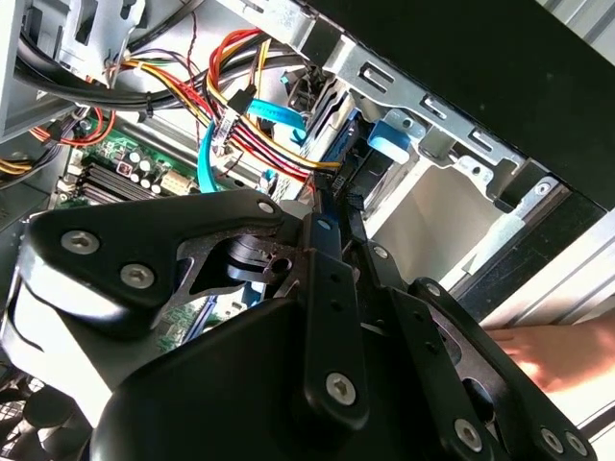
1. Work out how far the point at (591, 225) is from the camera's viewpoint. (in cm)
About 14.7 centimetres
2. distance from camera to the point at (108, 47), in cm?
About 22.4 centimetres
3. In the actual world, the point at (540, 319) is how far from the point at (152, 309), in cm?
About 44.7 centimetres
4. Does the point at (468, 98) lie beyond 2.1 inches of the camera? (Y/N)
Y
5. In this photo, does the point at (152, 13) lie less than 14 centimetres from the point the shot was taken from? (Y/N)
N
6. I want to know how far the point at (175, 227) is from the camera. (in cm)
About 8.6 centimetres
